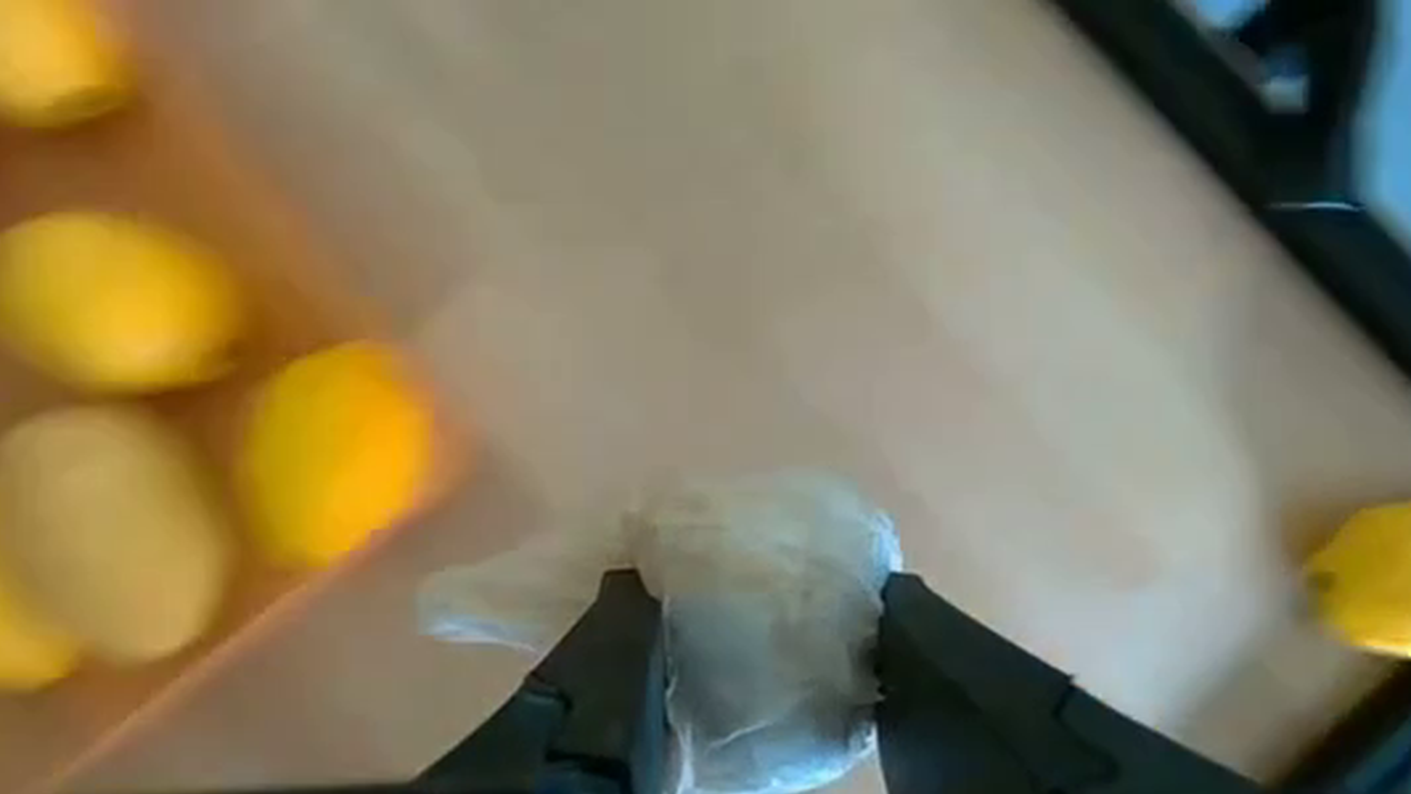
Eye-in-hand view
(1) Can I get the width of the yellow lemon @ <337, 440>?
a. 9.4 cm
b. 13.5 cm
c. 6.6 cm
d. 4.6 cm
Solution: c
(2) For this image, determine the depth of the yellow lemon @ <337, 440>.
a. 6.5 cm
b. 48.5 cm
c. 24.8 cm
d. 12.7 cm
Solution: c
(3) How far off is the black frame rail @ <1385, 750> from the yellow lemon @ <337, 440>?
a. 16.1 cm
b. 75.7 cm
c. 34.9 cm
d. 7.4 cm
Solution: c
